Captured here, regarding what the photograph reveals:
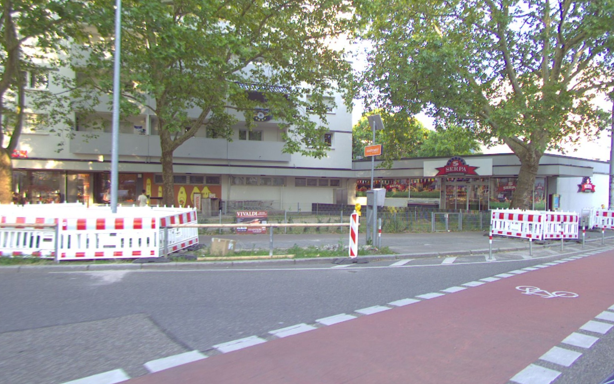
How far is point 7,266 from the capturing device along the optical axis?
772cm

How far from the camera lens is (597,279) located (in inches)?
311

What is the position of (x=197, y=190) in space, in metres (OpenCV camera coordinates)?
(-7.90, -0.10, 28.21)

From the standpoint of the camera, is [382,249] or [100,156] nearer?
[382,249]

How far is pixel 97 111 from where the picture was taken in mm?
25982

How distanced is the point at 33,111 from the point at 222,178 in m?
12.8

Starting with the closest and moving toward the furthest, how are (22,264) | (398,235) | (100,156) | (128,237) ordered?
(22,264) < (128,237) < (398,235) < (100,156)

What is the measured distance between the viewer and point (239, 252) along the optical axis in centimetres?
1002

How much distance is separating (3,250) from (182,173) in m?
20.1

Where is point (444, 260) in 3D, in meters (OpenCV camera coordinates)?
(3.47, 1.67, 10.21)

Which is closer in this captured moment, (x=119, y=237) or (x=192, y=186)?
(x=119, y=237)

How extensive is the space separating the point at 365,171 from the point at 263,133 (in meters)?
8.43

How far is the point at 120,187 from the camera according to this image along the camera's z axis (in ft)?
105

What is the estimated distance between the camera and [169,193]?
2257cm

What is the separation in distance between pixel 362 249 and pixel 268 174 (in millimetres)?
20191

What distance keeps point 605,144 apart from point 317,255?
157ft

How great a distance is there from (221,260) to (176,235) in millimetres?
1765

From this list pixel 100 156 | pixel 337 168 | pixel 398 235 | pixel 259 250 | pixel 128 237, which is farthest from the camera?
pixel 337 168

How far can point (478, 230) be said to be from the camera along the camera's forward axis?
59.7 feet

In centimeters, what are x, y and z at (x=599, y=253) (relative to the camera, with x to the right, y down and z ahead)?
(870, 176, 1229)

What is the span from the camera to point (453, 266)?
9.13m

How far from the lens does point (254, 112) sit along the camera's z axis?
24.5 meters

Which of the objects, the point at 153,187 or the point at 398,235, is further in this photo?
the point at 153,187
